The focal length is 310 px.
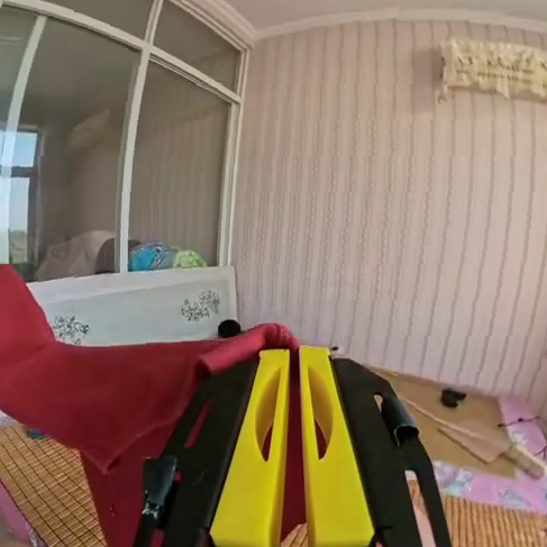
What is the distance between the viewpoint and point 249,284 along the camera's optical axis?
2426mm

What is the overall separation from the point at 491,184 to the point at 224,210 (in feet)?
5.912

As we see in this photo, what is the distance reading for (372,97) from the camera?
1867 millimetres

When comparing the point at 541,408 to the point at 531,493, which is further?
the point at 541,408

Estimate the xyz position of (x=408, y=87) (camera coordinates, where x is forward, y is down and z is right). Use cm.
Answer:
(175.0, -121.9, 81.0)

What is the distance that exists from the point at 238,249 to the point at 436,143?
1.561m

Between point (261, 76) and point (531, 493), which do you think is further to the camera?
point (261, 76)

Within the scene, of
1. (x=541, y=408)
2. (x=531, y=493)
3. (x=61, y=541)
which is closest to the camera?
(x=61, y=541)

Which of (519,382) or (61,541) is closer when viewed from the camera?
(61,541)

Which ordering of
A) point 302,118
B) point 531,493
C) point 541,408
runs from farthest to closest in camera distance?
1. point 302,118
2. point 541,408
3. point 531,493

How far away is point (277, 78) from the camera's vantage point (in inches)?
84.80

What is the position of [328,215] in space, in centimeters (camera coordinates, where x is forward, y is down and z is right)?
(208.3, -39.4, 35.9)

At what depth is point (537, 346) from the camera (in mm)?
1461

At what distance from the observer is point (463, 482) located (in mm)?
872

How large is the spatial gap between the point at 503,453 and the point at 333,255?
153.6cm

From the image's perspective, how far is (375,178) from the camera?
75.37 inches

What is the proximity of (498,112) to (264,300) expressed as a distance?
203.4 cm

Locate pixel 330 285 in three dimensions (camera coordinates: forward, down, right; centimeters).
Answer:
(211.7, 7.7, 38.7)

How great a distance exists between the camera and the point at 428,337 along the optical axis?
5.944ft

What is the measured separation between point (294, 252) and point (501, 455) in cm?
175.4

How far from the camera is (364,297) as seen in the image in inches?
79.06

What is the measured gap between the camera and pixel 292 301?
226.7 centimetres

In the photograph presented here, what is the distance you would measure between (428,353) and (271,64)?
7.657 feet
